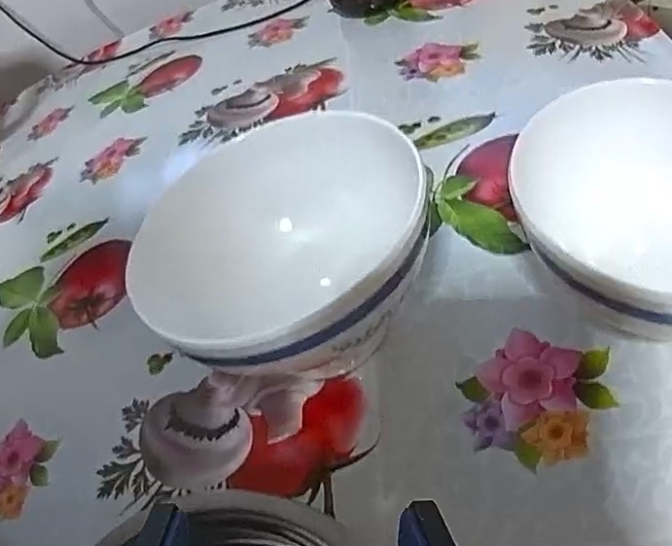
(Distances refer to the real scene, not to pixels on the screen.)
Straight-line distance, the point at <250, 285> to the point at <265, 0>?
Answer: ~42.8 cm
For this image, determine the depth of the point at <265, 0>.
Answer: ~55.8 cm
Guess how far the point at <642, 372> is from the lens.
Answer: ~19.8 cm
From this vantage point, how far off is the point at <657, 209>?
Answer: ~21.7 cm
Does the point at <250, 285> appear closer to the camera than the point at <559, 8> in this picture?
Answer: yes
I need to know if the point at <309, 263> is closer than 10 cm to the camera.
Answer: no
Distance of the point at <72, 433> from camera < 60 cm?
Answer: yes
